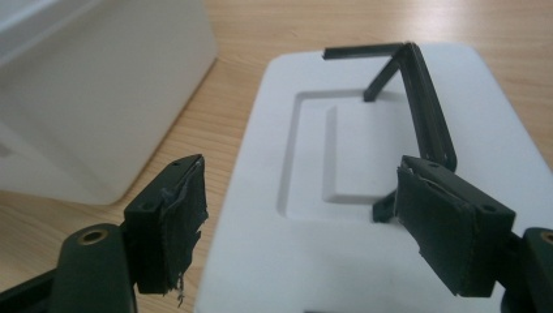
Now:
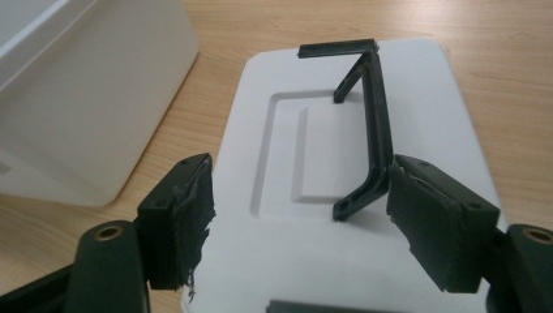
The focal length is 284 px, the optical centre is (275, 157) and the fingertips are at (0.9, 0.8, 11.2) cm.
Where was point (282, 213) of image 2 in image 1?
[312, 213]
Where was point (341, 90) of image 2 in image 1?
[372, 89]
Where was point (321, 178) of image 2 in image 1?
[357, 176]
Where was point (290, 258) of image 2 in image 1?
[323, 262]
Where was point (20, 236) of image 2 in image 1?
[13, 237]
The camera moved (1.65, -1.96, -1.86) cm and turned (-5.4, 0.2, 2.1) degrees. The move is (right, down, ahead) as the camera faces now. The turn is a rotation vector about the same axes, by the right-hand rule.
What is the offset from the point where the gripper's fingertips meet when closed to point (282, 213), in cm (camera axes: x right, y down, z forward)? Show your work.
Match in image 1: (312, 213)
Lens distortion: small
Corrected for the turn = (312, 213) rotated by (5.4, -0.2, -2.1) degrees = (312, 184)
Shift in x = 312 − 282 = 30 px
Pixels from centre = 312 − 275 = 37 px
Depth = (focal length × move right − pixels from centre × move ahead) ÷ shift = (284 × 1.65 − 37 × (-1.86)) ÷ 30 = (468.6 − (-68.82)) ÷ 30 = 537.42 ÷ 30 = 17.9 cm
Right of the camera = (x − centre x) × depth ÷ focal length = (282 − 275) × 17.9 ÷ 284 = 0.4 cm
Down from the camera = (y − centre y) × depth ÷ focal length = (213 − 157) × 17.9 ÷ 284 = 3.5 cm
Offset = (right, down, depth) − fingertips = (0.4, 3.5, 17.9) − (0.9, 0.8, 11.2) = (-0.5, 2.7, 6.7) cm
Would the fingertips close on that exact spot? no
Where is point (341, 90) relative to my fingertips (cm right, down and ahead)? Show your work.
Match in image 1: (372, 89)
Lens distortion: small
Corrected for the turn = (372, 89) rotated by (5.4, -0.2, -2.1) degrees = (370, 56)
Shift in y = 56 − 90 = -34 px
Pixels from centre = 56 − 157 = -101 px
Depth = (focal length × move down − pixels from centre × move ahead) ÷ shift = (284 × (-1.96) − (-101) × (-1.86)) ÷ (-34) = (-556.64 − 187.86) ÷ (-34) = -744.5 ÷ (-34) = 21.9 cm
Right of the camera = (x − centre x) × depth ÷ focal length = (341 − 275) × 21.9 ÷ 284 = 5.1 cm
Down from the camera = (y − centre y) × depth ÷ focal length = (90 − 157) × 21.9 ÷ 284 = -5.2 cm
Offset = (right, down, depth) − fingertips = (5.1, -5.2, 21.9) − (0.9, 0.8, 11.2) = (4.2, -6.0, 10.7) cm
Would the fingertips close on that exact spot? no
